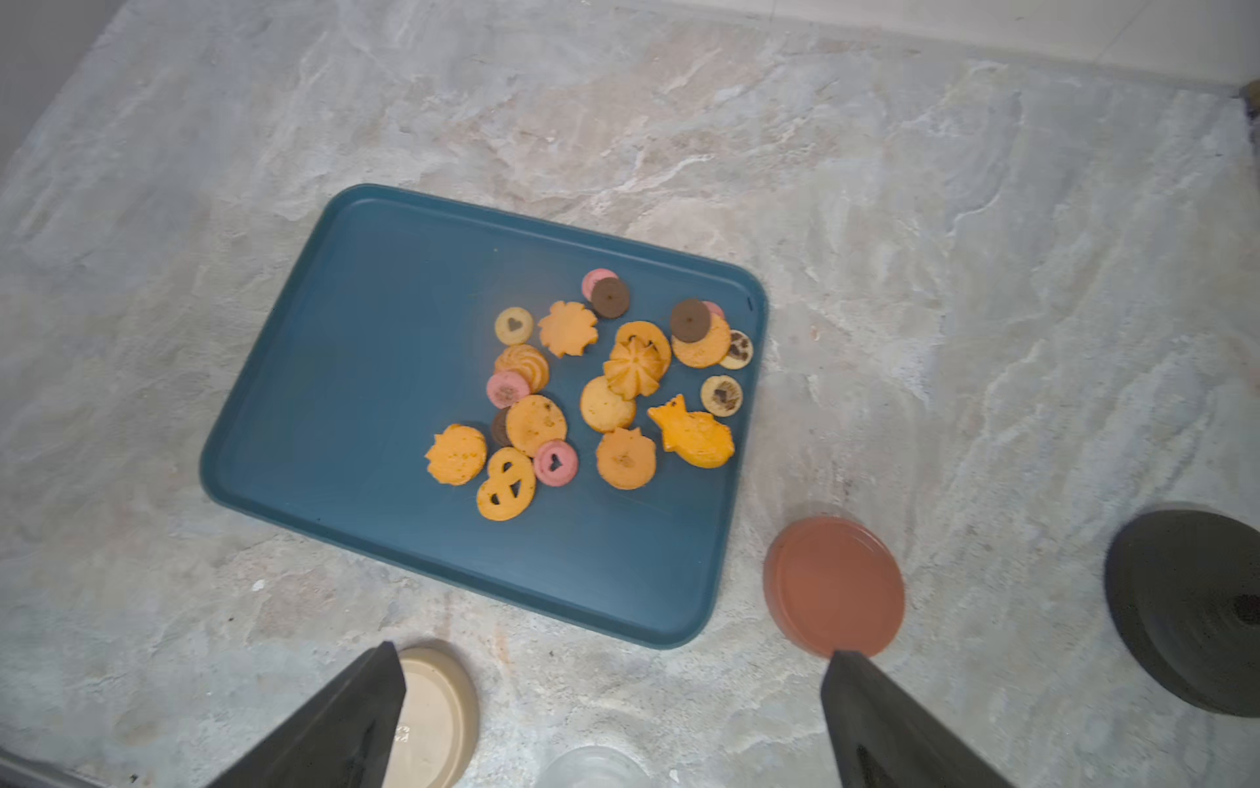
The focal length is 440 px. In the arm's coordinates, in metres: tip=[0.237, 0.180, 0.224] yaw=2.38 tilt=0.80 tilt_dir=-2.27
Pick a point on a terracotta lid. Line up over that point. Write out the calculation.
Terracotta lid: pixel (835, 586)
Spot straight below the gripper: (631, 611)
Gap right in the picture ≈ 0.133 m
Gap up in the picture ≈ 0.016 m
Picture right, in the arm's axes = (cos(yaw), sin(yaw)) = (cos(2.38), sin(2.38)) = (-0.724, 0.690)
Picture up, in the arm's axes = (-sin(yaw), cos(yaw)) = (-0.690, -0.724)
Move = gap right × picture right + gap up × picture up = 0.133 × (-0.724, 0.690) + 0.016 × (-0.690, -0.724) = (-0.107, 0.080) m
New position = tip + move = (0.237, 0.180) + (-0.107, 0.080) = (0.130, 0.260) m
Distance to move = √((-0.107)² + 0.080²) = 0.134 m
Lined up already (within 0.02 m)? 0.134 ≥ 0.02, so no
